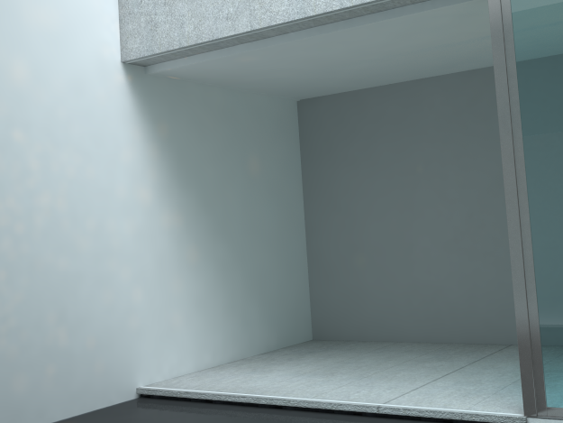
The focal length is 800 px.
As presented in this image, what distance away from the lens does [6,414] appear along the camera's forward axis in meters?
4.27

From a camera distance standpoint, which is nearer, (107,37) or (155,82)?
(107,37)

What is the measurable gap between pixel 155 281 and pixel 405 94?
2423 mm

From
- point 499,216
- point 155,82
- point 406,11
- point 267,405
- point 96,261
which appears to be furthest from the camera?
point 499,216

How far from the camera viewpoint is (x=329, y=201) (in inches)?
258

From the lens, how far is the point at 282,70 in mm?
5442

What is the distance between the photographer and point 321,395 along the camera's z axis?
4422mm

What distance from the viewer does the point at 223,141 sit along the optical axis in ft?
19.3

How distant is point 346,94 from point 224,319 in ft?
6.80

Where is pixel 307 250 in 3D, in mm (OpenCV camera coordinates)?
(219, 321, 6688)

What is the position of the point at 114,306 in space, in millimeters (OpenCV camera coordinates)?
(-1013, 572, 4923)

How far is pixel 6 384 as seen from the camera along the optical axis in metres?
4.28

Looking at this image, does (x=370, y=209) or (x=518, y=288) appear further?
(x=370, y=209)

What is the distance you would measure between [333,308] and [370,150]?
1.32 meters

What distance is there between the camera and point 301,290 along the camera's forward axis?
659 centimetres

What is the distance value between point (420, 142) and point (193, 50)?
2.06m

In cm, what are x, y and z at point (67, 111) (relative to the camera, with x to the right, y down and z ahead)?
(-126, -59, 470)

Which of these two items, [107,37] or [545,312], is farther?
[107,37]

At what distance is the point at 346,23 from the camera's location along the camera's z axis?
436 centimetres

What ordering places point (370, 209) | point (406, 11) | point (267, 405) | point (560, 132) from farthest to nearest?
point (370, 209), point (267, 405), point (406, 11), point (560, 132)

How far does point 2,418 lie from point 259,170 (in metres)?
2.74

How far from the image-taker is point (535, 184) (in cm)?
360

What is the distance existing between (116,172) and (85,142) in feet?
0.98
